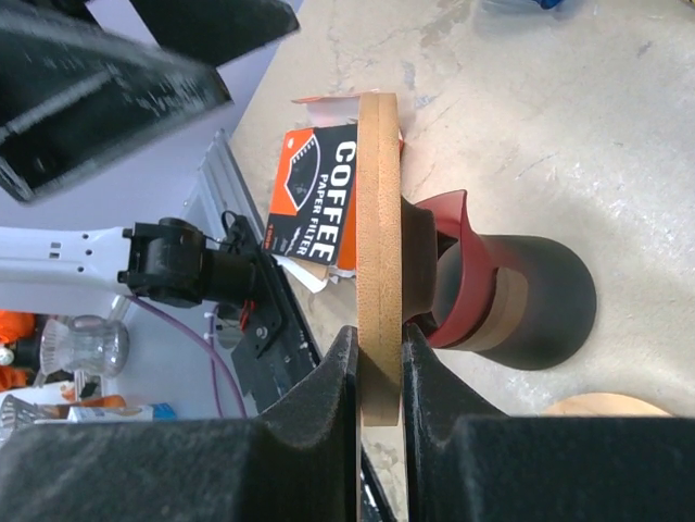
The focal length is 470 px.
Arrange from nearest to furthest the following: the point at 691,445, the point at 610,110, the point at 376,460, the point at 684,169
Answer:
the point at 691,445 < the point at 376,460 < the point at 684,169 < the point at 610,110

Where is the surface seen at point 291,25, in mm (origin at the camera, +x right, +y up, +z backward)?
(-27, 115, -234)

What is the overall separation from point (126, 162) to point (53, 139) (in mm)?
638

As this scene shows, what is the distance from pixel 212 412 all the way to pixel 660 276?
54.8 centimetres

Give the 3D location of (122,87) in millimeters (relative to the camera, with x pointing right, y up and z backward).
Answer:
(-75, 58, -162)

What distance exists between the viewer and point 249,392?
0.573 m

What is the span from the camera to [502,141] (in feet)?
1.190

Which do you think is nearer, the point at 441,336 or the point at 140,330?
the point at 441,336

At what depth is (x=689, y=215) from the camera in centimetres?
25.5

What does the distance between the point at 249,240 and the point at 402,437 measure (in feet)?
1.972

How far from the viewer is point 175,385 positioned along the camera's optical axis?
72.8 centimetres

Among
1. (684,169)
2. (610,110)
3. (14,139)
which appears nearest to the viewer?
(14,139)

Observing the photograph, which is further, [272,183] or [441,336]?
[272,183]

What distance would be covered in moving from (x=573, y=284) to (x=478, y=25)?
0.252 meters

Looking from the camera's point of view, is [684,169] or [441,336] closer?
[441,336]

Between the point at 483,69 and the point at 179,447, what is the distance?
41.5 cm

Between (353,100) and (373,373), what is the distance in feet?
1.382

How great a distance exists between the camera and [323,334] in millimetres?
493

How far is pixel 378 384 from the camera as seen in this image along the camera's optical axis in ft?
0.281

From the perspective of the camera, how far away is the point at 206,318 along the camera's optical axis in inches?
27.01

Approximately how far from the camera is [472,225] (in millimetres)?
370

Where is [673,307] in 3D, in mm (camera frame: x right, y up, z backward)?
(186, -26, -253)

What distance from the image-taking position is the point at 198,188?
2.657ft
